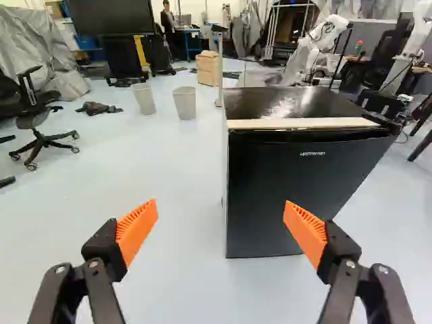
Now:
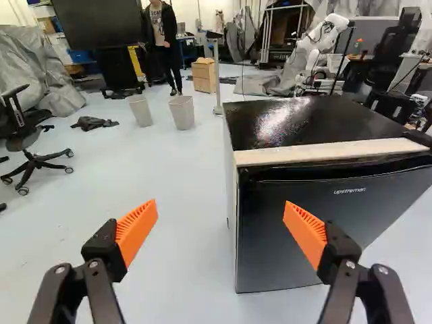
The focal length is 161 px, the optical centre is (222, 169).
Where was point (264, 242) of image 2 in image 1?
[248, 201]
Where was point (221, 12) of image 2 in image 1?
[228, 6]
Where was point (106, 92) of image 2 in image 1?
[111, 79]
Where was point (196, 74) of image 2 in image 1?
[200, 67]
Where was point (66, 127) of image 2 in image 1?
[71, 111]
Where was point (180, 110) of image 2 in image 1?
[183, 99]
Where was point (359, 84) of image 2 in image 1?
[357, 85]
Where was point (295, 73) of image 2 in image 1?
[296, 70]
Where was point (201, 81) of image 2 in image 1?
[204, 74]
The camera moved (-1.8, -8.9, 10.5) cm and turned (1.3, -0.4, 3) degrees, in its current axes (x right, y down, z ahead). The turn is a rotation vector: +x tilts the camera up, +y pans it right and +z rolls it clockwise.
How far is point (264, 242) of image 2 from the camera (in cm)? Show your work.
In image 1: (248, 201)
Lens distortion: small
Corrected for the turn = (248, 201) rotated by (-1.3, 0.4, -3) degrees = (251, 203)
Parallax in y = 203 - 242 = -39 px
Pixels from centre = 203 - 169 = 34 px
Depth = (focal length · move down - pixels from centre · move ahead) / parallax = (161 · (-8.9) - 34 · 10.5) / (-39) = (-1432.9 - 357) / (-39) = -1789.9 / (-39) = 45.9 cm
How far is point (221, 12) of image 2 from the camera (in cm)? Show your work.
In image 1: (228, 6)
Lens distortion: small
Corrected for the turn = (228, 6) rotated by (-1.3, 0.4, -3) degrees = (221, 13)
Parallax in y = 13 - 12 = 1 px, too small to triangulate
Depth ≈ 540.8 cm
